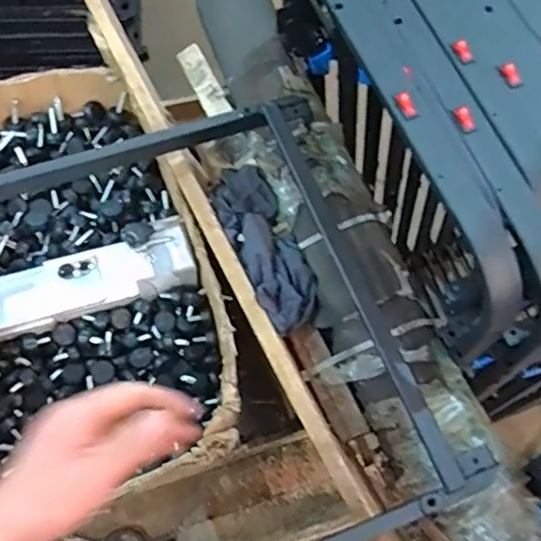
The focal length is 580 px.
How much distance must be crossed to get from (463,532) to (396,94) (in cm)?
42.8

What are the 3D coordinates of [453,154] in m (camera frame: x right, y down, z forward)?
(0.158, -0.101, 0.507)

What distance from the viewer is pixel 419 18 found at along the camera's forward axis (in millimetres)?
591

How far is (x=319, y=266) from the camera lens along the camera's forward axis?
0.68m

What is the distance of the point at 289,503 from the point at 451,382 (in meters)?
0.31

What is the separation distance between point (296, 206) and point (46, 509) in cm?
43.8

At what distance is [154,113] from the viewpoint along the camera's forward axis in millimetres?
771

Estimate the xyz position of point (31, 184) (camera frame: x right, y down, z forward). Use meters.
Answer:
(-0.273, -0.098, 0.654)

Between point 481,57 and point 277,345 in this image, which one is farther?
point 277,345

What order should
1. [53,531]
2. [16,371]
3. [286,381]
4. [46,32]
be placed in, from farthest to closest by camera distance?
1. [46,32]
2. [16,371]
3. [286,381]
4. [53,531]

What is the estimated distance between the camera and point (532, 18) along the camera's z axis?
0.60 meters

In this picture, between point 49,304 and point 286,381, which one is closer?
point 286,381

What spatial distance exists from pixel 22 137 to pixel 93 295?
285mm

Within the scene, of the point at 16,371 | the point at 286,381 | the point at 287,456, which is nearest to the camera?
the point at 286,381

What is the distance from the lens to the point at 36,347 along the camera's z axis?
738 millimetres

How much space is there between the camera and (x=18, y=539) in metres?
0.37

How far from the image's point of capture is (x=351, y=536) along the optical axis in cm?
51.6

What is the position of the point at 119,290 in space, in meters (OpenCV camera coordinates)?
(-0.198, 0.027, 0.750)

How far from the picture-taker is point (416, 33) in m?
0.58

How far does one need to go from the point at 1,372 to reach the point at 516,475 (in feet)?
2.01

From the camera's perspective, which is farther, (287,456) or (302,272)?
(287,456)

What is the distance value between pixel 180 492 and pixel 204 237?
0.35 m

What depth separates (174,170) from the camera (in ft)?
2.41
